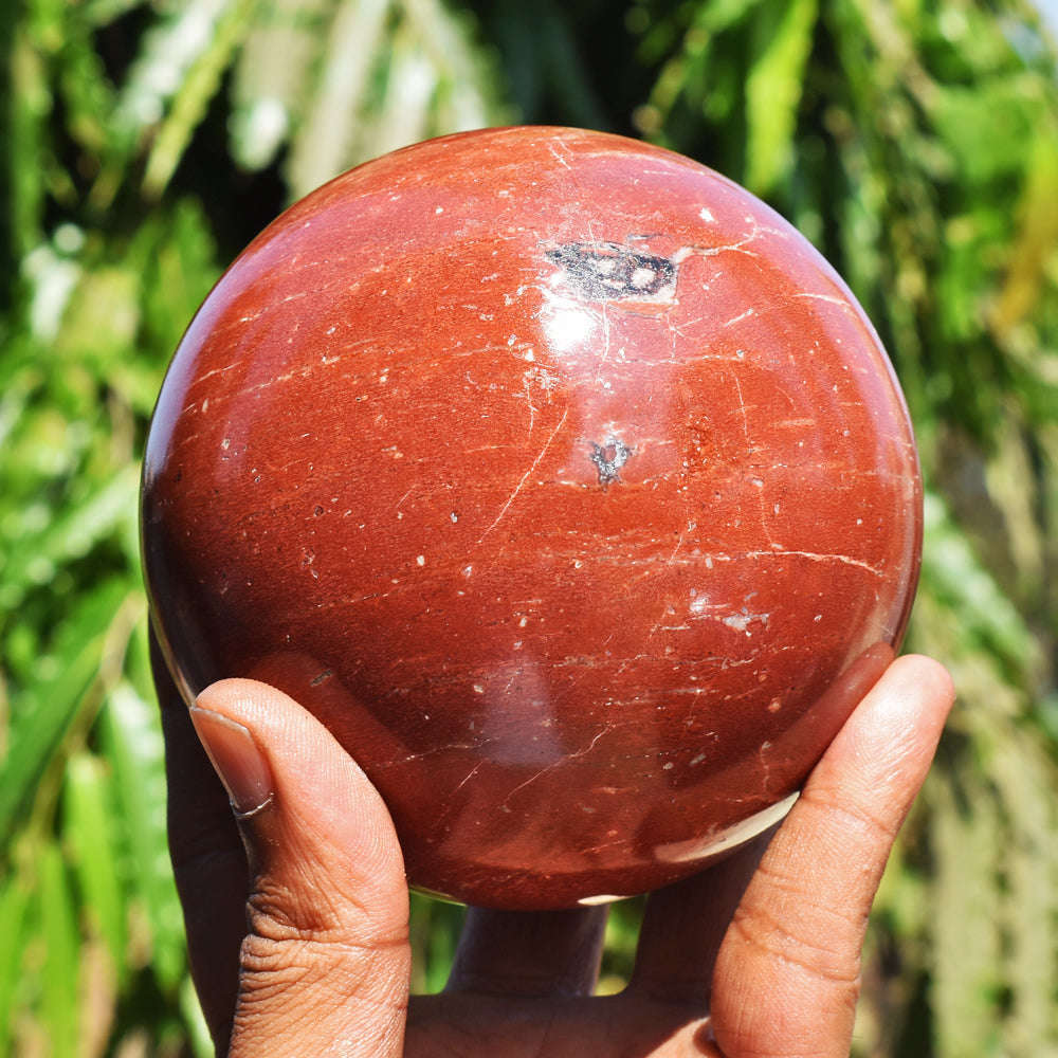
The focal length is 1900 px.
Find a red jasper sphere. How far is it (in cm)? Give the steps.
Pixel: (540, 504)
Edge pixels: (254, 244), (815, 758)
Apparent size = √((815 - 254)² + (758 - 244)²) = 761 px
Real size ≈ 10.3 cm
Depth = focal length · real size / apparent size = 1900 · 10.3 / 761 = 25.7 cm
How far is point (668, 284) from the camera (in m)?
0.260
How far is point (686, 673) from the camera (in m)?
0.255
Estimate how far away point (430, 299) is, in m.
0.257
